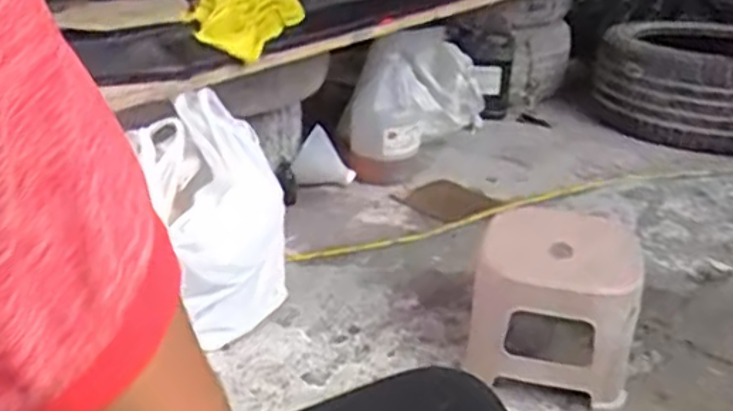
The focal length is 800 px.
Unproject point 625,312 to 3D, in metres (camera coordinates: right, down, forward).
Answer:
(0.342, 0.141, 1.049)

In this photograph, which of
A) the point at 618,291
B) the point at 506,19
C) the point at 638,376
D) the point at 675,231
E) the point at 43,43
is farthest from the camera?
the point at 506,19

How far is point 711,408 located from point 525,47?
1465 mm

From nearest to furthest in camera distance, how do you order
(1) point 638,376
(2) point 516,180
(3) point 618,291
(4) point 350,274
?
(3) point 618,291 < (1) point 638,376 < (4) point 350,274 < (2) point 516,180

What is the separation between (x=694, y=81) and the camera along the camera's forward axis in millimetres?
2059

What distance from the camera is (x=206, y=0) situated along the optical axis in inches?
46.83

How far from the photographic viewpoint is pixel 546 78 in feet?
7.68

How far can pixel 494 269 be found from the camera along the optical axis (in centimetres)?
113.0

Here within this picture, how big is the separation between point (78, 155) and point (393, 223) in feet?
4.57

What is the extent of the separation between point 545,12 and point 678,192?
0.79 metres

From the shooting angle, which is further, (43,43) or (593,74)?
(593,74)

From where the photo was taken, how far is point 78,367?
257mm

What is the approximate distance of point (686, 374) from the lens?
3.859ft

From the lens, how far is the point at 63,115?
252 millimetres

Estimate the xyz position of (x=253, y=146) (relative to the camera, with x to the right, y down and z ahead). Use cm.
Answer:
(-16.9, -8.8, 119.6)

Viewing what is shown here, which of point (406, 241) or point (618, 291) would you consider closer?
point (618, 291)

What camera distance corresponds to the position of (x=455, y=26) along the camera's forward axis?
2.22m

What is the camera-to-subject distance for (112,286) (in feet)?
0.87

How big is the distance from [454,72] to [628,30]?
655 millimetres

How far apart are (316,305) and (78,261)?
1072 mm

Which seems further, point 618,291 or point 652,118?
point 652,118

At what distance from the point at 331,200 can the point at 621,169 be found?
733 mm

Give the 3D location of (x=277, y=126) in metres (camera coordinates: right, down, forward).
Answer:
(-0.189, -0.166, 1.694)
